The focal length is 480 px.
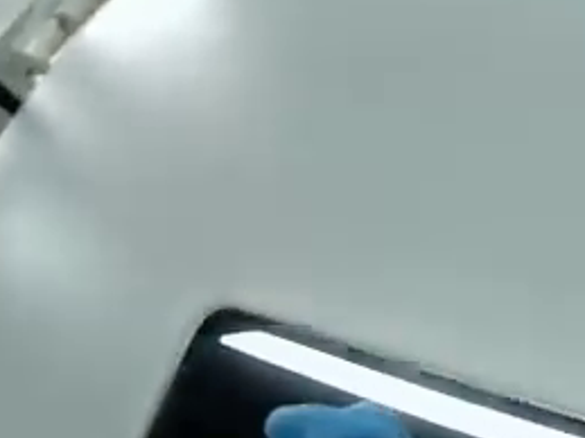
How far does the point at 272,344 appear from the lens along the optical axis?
170 millimetres

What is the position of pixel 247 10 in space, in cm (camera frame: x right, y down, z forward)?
(-4.2, -17.3, 36.6)

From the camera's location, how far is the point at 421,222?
0.175m

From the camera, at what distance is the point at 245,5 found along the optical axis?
0.374m

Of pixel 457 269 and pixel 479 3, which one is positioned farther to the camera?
pixel 479 3

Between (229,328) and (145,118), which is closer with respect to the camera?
(229,328)

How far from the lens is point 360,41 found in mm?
265

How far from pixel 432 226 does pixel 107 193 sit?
0.713ft

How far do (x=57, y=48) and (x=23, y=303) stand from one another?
481.2 centimetres

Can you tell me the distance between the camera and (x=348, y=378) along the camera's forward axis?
0.149m

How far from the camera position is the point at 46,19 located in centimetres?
396.0

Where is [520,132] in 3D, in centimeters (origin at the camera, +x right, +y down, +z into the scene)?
(9.1, -4.0, 17.9)

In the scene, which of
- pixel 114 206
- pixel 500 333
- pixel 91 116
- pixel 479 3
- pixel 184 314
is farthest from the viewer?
pixel 91 116

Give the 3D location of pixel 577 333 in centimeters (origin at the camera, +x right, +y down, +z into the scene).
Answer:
(8.8, 3.2, 12.6)

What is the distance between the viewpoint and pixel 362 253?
0.589 ft

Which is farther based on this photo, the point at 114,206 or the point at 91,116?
the point at 91,116

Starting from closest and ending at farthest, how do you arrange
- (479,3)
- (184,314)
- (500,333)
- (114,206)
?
(500,333) < (184,314) < (479,3) < (114,206)

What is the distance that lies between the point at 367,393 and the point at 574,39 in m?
0.197

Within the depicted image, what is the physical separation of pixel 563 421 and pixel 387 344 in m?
0.064

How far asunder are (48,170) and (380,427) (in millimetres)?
379

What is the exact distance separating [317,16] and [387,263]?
0.676 feet

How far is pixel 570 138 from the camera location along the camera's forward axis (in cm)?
16.7

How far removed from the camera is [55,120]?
451 mm
